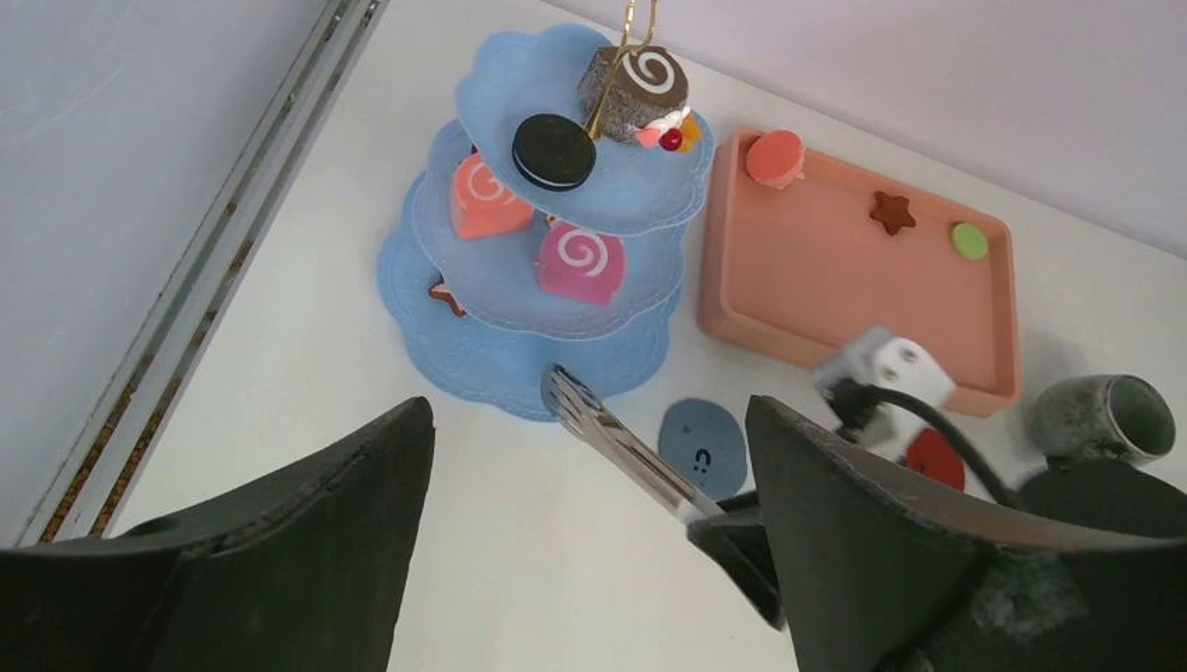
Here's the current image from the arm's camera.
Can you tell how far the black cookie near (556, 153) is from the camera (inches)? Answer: Close to 12.9 inches.
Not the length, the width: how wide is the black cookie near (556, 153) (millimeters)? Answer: Somewhere near 45 millimeters.
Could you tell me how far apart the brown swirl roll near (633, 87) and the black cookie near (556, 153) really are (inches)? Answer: It comes to 2.3 inches.
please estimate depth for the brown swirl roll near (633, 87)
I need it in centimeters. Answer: It's about 33.5 centimeters away.
